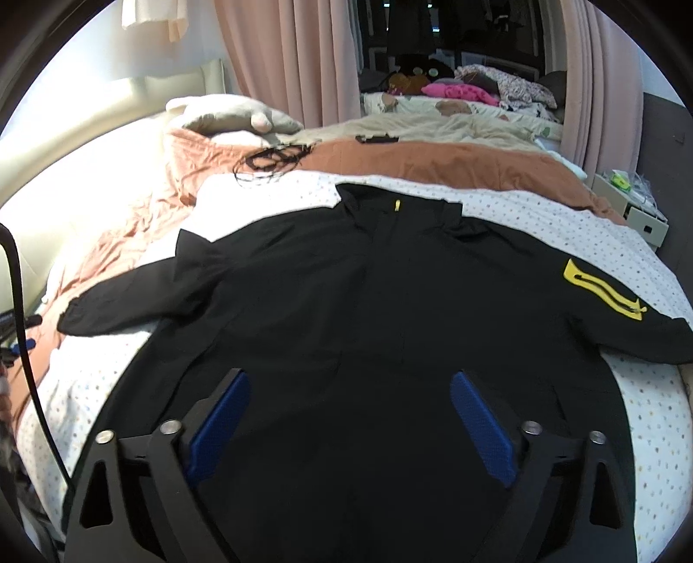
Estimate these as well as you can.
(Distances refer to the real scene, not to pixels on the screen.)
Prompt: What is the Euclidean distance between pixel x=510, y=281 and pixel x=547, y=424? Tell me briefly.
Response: Close to 21.3 centimetres.

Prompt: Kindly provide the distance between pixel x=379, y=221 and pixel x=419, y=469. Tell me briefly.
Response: Looks like 40.4 centimetres.

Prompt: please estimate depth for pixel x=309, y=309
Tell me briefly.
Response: 31.9 centimetres.

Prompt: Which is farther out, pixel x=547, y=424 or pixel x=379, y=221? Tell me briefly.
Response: Pixel x=379, y=221 is further.

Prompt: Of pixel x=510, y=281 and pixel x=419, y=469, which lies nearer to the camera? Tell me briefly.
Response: It looks like pixel x=419, y=469 is nearer.

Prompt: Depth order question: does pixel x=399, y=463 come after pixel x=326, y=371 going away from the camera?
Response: Nope.

